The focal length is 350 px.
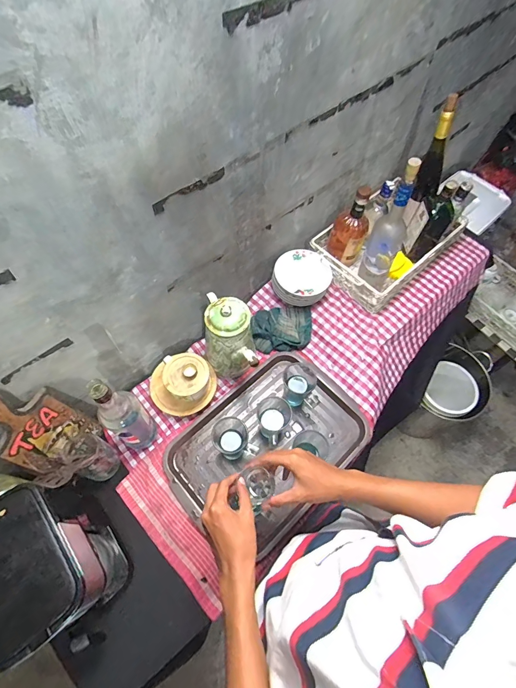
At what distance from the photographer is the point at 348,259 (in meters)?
0.996

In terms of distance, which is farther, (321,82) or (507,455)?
(507,455)

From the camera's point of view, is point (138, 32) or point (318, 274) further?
point (318, 274)

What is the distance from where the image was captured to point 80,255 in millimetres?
526

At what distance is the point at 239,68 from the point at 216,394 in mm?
630

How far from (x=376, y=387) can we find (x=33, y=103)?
0.815 metres

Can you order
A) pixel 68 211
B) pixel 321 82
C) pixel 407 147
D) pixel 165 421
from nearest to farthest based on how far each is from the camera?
1. pixel 68 211
2. pixel 321 82
3. pixel 165 421
4. pixel 407 147

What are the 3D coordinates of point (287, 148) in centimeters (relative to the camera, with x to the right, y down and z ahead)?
(5.8, -38.5, 68.8)

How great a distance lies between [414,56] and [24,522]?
1.121 meters

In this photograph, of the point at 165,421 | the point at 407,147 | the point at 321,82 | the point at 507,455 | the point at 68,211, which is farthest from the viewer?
the point at 507,455

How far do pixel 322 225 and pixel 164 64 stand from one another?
64.6 cm

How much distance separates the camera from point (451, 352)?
1.459 m

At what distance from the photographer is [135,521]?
72.4 cm

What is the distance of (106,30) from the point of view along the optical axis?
1.193 feet

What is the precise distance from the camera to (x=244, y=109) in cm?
54.8

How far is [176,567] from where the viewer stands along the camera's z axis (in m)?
0.682

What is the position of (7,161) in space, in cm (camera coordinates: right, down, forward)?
(-27.4, -20.0, 38.2)

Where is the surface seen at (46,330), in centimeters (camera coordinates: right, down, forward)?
(-35.3, -2.3, 58.3)

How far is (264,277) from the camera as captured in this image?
97.0cm

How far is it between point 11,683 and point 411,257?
1.847 meters

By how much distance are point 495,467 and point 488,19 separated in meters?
1.576

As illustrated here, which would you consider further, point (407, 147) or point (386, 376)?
point (407, 147)

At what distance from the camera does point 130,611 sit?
0.640m
